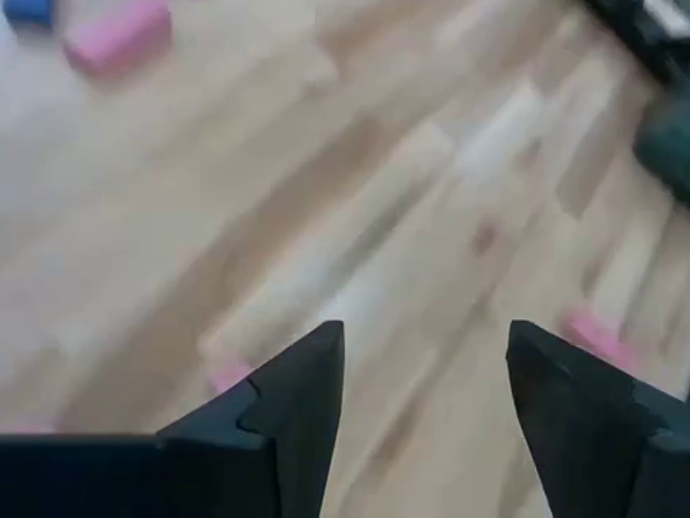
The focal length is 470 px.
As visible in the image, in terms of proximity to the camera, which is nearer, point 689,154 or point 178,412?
point 178,412

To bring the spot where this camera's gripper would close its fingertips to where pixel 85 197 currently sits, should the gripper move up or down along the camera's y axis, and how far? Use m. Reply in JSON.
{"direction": "up", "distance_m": 0.058}

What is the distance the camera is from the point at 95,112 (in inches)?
12.82

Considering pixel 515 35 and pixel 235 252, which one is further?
pixel 515 35

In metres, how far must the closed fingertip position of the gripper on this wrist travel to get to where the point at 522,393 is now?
0.023

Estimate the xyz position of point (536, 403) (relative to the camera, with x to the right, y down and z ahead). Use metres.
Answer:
(0.037, 0.028, 0.086)

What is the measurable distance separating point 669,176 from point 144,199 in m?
0.538

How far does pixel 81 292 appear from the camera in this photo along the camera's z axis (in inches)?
11.29

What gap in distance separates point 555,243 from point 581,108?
0.191m

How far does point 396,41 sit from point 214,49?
0.561 feet

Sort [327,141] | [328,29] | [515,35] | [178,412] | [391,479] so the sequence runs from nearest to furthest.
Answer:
[178,412] < [391,479] < [327,141] < [328,29] < [515,35]

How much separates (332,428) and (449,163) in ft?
1.167

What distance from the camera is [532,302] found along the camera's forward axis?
393 millimetres

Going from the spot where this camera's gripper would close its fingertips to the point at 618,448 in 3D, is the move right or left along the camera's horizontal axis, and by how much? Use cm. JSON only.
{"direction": "right", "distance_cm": 1.8}

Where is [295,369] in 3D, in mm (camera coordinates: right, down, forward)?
(-8, 18, 78)

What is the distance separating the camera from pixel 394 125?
0.407m

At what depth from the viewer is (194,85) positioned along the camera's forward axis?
35.6 cm

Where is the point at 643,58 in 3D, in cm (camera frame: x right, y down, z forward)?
(39.5, -26.7, 58.1)

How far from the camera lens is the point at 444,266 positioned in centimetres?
37.5

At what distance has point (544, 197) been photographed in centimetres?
44.0

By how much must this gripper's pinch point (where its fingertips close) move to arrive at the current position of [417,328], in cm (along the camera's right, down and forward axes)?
(3.5, 3.3, 24.1)

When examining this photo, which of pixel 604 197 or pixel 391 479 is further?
pixel 604 197

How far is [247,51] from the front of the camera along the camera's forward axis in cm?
38.2

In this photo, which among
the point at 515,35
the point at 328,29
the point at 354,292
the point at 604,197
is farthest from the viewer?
the point at 515,35

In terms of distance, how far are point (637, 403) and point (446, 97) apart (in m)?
0.420

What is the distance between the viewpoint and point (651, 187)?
0.504 m
